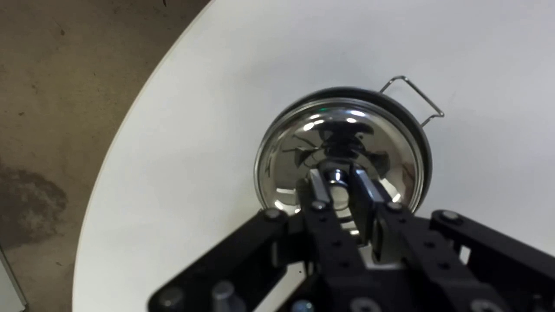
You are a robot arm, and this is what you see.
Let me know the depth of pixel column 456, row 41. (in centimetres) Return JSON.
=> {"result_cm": 19.4}
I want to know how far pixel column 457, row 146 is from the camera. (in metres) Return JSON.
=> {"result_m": 0.212}
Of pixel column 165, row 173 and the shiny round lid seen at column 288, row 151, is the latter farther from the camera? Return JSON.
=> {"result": false}
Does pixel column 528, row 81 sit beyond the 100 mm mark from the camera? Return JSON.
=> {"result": true}
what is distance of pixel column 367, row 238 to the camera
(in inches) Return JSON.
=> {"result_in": 5.4}
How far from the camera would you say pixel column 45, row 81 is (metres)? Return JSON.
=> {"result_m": 1.041}
